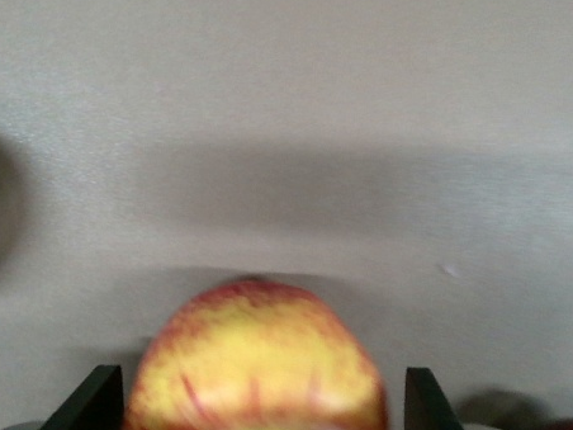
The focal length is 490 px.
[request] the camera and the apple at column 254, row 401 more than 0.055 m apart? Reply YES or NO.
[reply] YES
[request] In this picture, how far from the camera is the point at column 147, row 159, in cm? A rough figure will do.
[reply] roughly 17 cm
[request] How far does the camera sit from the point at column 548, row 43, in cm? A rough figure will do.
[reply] roughly 18 cm
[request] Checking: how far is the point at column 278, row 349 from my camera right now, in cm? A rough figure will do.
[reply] roughly 12 cm
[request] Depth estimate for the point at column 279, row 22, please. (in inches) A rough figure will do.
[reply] roughly 7 in
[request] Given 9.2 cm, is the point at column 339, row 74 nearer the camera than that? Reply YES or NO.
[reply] NO
